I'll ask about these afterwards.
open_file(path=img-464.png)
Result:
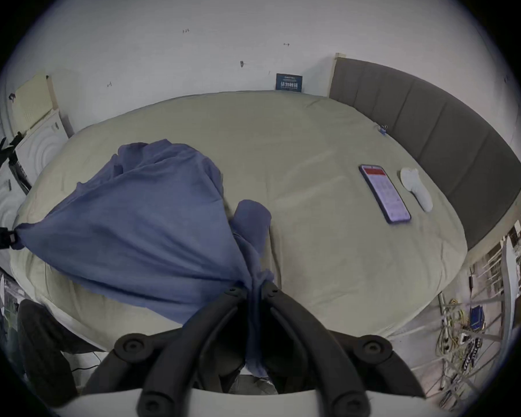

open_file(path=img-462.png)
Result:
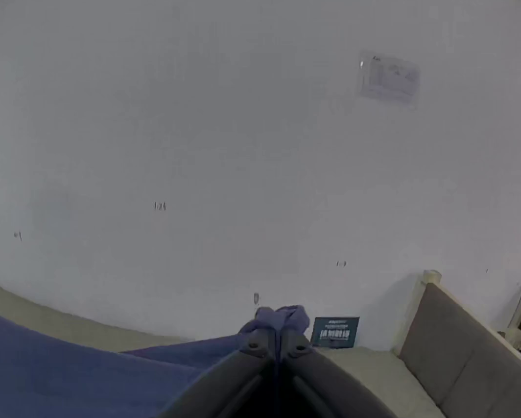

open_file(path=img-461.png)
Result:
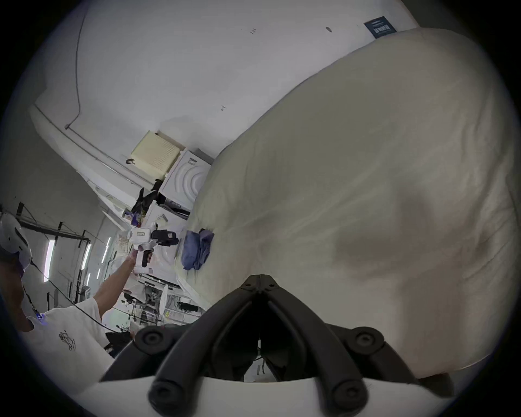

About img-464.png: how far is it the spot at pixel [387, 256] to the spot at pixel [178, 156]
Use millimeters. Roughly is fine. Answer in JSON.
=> {"value_mm": 412}
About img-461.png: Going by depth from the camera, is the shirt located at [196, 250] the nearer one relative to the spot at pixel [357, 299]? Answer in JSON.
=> {"value": false}
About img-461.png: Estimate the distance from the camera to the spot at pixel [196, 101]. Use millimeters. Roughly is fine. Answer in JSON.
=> {"value_mm": 1032}
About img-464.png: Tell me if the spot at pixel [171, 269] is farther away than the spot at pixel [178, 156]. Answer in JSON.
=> {"value": false}
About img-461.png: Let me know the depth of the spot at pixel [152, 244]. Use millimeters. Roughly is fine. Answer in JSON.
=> {"value_mm": 545}
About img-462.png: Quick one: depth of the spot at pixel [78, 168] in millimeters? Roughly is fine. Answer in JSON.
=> {"value_mm": 806}
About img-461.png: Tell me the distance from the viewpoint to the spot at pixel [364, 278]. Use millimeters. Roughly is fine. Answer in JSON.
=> {"value_mm": 144}
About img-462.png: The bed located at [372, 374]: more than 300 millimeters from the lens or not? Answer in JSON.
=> {"value": true}
